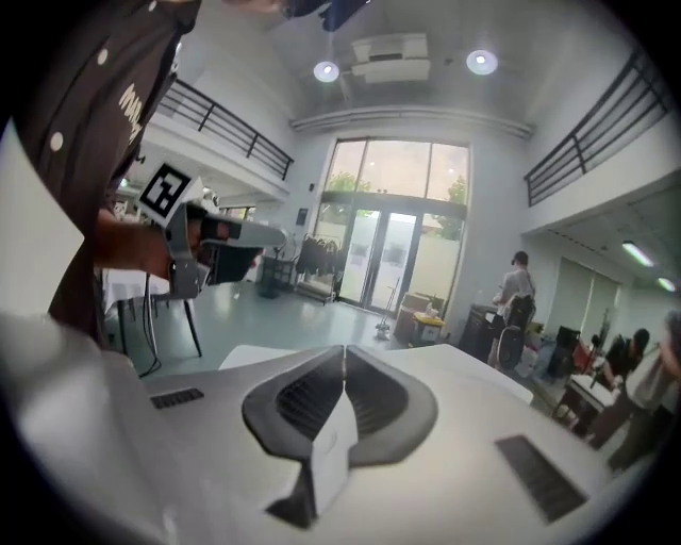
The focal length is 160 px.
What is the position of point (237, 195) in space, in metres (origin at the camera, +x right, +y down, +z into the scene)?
(-3.804, -2.632, 4.829)

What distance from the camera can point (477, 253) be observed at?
2.497 metres

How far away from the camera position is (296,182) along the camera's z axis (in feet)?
13.699

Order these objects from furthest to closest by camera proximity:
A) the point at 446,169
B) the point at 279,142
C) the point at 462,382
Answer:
the point at 279,142 > the point at 446,169 > the point at 462,382

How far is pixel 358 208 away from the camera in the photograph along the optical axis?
3699 mm

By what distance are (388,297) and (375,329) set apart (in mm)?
951

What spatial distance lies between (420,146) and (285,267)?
4552 mm

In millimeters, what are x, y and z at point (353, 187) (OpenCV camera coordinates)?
(237, -2013, 3733)

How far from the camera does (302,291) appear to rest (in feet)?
13.098

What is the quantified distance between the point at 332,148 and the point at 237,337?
478.3 cm

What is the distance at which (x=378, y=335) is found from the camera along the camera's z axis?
249.9 cm

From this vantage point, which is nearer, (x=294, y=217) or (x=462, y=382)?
(x=462, y=382)

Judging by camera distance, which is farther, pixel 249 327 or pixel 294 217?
pixel 294 217

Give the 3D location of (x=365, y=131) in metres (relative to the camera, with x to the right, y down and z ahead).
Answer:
(0.552, -3.579, 3.407)

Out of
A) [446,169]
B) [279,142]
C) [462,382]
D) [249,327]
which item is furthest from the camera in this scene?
[279,142]

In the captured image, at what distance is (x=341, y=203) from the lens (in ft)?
12.725

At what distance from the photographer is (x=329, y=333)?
7.605ft

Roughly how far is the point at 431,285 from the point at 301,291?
3.046 meters

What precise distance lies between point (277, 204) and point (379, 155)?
3180 millimetres

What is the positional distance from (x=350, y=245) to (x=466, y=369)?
342.0 cm

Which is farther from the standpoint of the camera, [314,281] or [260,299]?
[314,281]

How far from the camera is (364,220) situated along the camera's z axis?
3666 millimetres

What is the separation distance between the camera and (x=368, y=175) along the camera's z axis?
3.609 m
